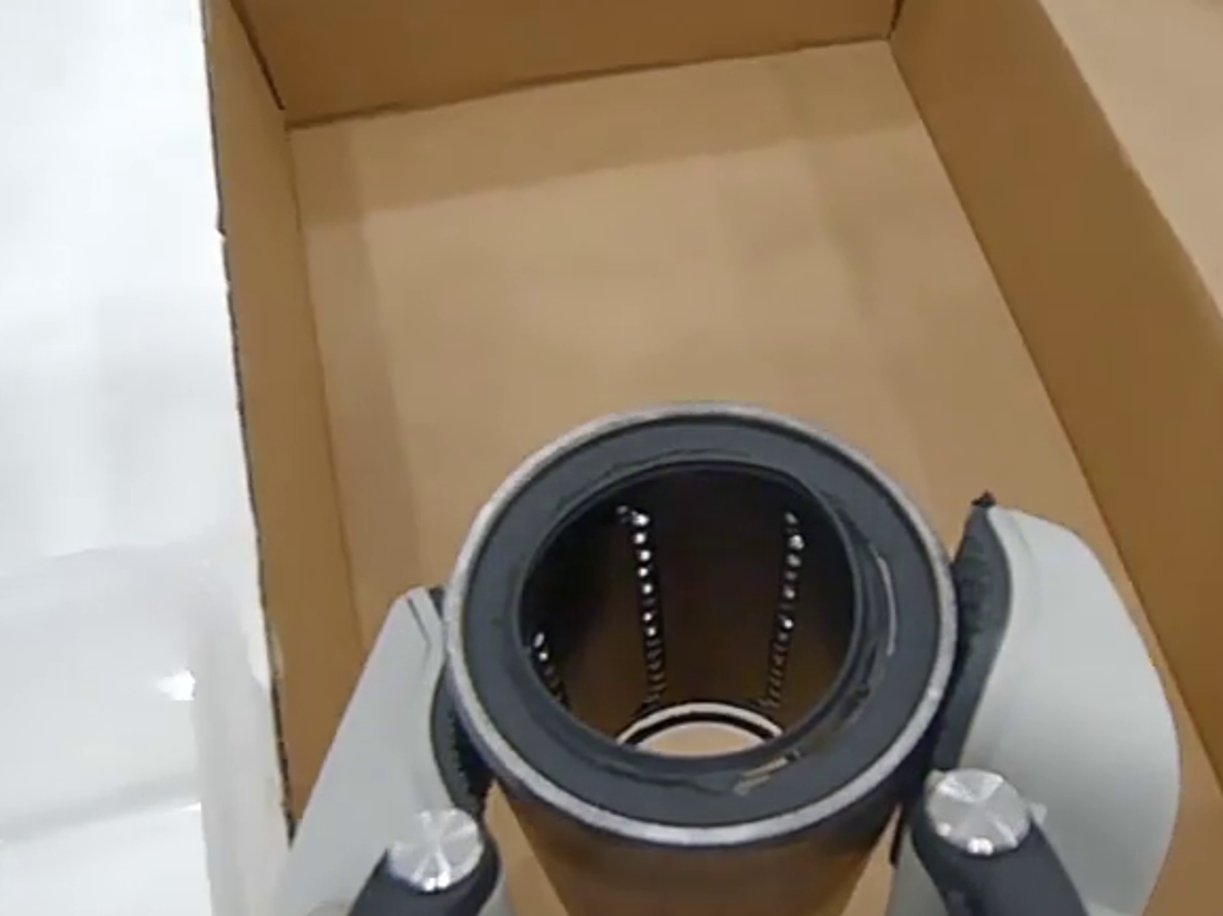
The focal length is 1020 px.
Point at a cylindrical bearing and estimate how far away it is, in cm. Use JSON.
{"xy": [695, 826], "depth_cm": 9.6}
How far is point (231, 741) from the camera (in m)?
0.245
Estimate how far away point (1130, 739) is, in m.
0.100
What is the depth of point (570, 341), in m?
0.292
